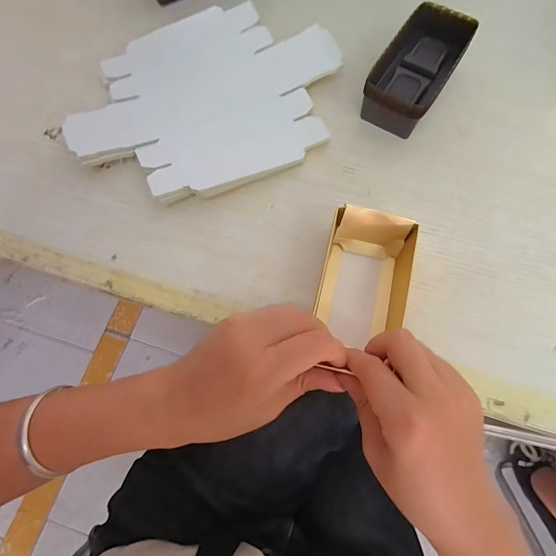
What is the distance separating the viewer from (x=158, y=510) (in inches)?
14.06

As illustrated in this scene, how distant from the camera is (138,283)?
269 mm

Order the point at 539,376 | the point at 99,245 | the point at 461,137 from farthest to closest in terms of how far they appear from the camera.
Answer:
the point at 461,137
the point at 99,245
the point at 539,376

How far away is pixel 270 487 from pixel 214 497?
0.179 feet

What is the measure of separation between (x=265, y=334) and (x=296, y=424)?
19.3 centimetres

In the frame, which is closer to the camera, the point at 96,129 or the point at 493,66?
the point at 96,129

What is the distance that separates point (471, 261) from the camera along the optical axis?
272 millimetres

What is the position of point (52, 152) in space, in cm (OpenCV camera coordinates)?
(-19.8, -11.0, 30.5)

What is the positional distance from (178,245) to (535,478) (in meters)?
0.993

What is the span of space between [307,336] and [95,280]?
177 millimetres

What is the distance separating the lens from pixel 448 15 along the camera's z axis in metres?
0.304

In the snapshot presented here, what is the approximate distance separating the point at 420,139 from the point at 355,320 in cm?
17.7

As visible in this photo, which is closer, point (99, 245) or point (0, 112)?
point (99, 245)

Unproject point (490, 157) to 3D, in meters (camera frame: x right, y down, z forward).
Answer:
(0.184, -0.104, 0.299)

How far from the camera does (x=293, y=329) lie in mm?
197

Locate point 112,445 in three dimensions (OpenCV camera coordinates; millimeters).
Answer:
(-102, 103, 216)

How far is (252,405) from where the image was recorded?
189 millimetres

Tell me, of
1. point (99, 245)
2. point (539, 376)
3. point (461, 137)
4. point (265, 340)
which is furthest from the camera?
point (461, 137)

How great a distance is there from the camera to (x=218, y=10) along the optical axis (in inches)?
13.34

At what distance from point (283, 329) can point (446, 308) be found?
0.139m

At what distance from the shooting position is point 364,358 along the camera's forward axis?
0.204m

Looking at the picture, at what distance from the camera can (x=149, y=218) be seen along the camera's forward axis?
281 mm

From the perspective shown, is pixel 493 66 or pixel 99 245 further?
pixel 493 66
